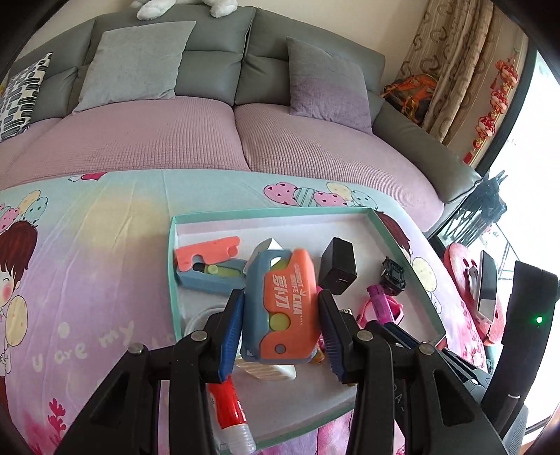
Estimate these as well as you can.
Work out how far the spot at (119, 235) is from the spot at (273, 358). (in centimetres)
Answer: 22.8 cm
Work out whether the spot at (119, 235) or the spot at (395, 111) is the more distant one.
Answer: the spot at (395, 111)
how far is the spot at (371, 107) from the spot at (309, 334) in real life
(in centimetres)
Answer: 120.1 cm
